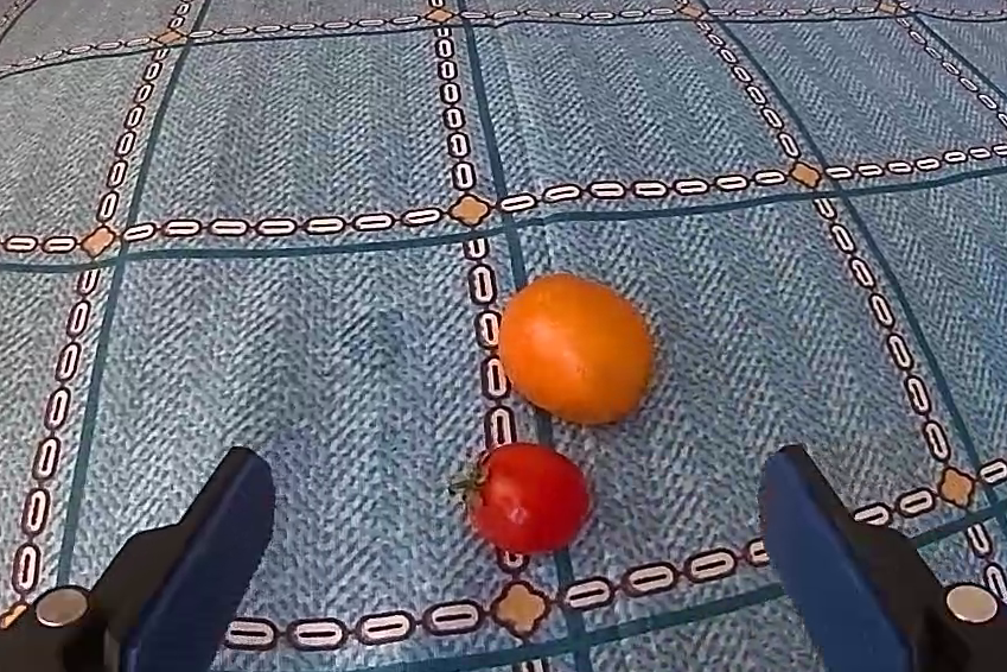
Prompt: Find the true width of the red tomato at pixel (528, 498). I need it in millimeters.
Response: 28 millimetres

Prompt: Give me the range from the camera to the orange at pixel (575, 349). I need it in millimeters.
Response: 175 millimetres

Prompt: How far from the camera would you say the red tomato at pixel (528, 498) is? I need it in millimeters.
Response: 156 millimetres

